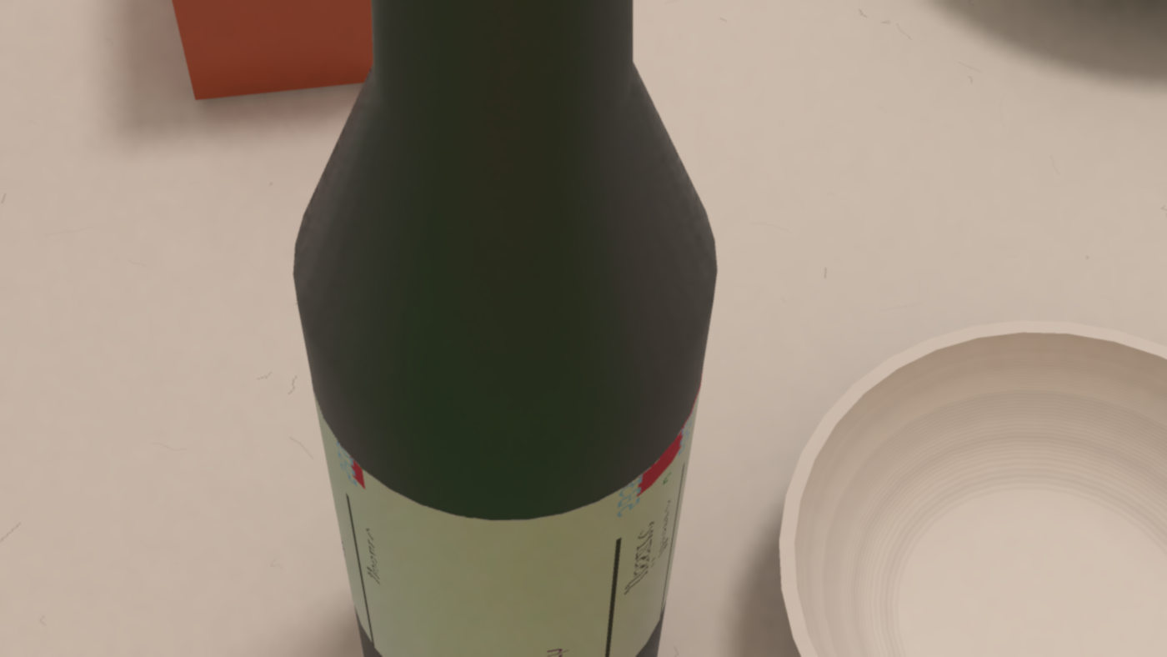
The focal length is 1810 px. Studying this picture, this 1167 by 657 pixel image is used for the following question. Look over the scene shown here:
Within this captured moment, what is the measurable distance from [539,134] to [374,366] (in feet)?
0.15

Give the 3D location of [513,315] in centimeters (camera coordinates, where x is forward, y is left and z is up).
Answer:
(22.8, 0.9, 0.2)

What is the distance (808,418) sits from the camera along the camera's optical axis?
40.3 centimetres

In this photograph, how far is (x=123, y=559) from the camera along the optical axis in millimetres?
380

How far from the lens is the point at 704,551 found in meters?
0.39

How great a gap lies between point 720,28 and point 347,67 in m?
0.10

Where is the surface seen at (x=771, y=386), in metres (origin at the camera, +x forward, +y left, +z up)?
(0.408, -0.042, -0.013)

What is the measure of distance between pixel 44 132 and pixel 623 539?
0.23m

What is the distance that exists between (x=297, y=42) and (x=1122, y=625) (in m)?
0.23

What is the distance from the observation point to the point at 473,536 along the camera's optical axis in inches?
10.41

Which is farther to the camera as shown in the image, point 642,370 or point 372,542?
point 372,542

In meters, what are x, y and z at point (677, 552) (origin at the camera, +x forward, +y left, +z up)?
(0.385, -0.020, -0.048)

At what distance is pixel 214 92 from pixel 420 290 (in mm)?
235

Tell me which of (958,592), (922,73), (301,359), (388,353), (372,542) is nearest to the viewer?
(388,353)

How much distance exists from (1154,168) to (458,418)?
0.26 metres

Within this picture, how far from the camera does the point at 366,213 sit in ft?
0.75

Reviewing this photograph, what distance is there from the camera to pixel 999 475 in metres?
0.39

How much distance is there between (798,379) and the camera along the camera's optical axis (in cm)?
40.9

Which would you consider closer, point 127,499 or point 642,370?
point 642,370

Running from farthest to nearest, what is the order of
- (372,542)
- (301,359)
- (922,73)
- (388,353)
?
(922,73)
(301,359)
(372,542)
(388,353)

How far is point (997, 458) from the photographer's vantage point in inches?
15.40

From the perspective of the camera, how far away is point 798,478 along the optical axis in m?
0.36

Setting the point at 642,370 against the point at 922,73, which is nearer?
the point at 642,370
